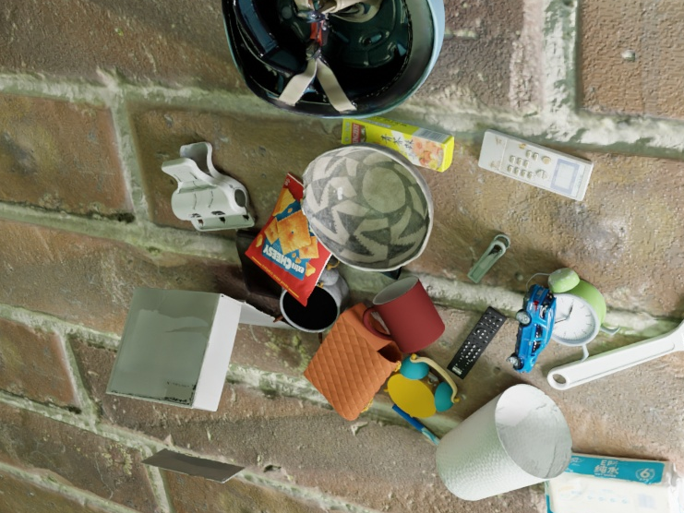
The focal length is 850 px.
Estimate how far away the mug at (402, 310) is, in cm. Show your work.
Edge pixels: (384, 287), (423, 349)
True size parallel to the image plane ~ 10.3 cm
Size in pixels = sqrt((423 - 384)**2 + (349 - 287)**2) = 73 px
Depth = focal length * true size / size in pixels = 850 * 10.3 / 73 = 119.9 cm
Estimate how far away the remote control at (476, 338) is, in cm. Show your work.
Edge pixels: (498, 310), (454, 374)
True size parallel to the image plane ~ 11.0 cm
Size in pixels = sqrt((498 - 454)**2 + (374 - 310)**2) = 78 px
Depth = focal length * true size / size in pixels = 850 * 11.0 / 78 = 119.9 cm
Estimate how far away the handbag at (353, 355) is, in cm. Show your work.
Edge pixels: (371, 309), (314, 387)
True size parallel to the image plane ~ 14.6 cm
Size in pixels = sqrt((371 - 314)**2 + (387 - 309)**2) = 97 px
Depth = focal length * true size / size in pixels = 850 * 14.6 / 97 = 127.9 cm
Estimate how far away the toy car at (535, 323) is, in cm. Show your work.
Edge pixels: (540, 284), (524, 373)
True size parallel to the image plane ~ 11.3 cm
Size in pixels = sqrt((540 - 524)**2 + (373 - 284)**2) = 90 px
Depth = focal length * true size / size in pixels = 850 * 11.3 / 90 = 106.7 cm
